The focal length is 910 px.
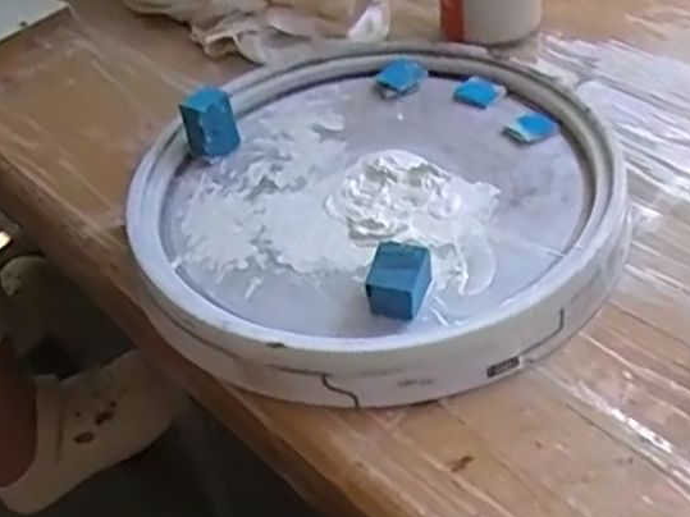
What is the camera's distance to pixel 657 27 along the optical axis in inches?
27.60

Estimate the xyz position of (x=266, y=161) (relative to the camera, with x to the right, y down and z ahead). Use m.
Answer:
(-0.051, -0.063, 0.591)

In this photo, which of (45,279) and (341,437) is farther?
(45,279)

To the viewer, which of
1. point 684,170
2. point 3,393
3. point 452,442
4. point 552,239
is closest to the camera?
point 452,442

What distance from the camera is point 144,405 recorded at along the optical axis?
1.097m

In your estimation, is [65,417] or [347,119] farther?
[65,417]

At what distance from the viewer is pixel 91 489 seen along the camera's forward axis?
112.7cm

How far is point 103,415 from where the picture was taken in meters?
1.085

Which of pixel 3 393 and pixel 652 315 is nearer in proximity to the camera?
pixel 652 315

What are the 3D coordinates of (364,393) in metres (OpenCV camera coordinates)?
(0.010, 0.068, 0.457)

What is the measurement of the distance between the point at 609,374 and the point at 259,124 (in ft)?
0.968

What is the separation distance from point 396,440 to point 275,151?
23.3 cm

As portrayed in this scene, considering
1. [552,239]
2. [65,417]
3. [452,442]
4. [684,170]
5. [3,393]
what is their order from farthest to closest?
[3,393]
[65,417]
[684,170]
[552,239]
[452,442]

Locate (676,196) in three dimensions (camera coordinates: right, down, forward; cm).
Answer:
(20.4, -3.8, 55.6)

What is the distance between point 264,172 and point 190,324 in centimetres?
14.0

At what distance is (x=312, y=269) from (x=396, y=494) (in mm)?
142

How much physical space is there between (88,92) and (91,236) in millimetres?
210

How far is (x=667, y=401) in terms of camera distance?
1.452ft

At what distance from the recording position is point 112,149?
25.42 inches

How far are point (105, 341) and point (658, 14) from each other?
2.732ft

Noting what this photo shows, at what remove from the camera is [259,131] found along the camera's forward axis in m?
0.617

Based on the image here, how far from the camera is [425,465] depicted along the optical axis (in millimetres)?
430

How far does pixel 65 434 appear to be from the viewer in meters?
1.073
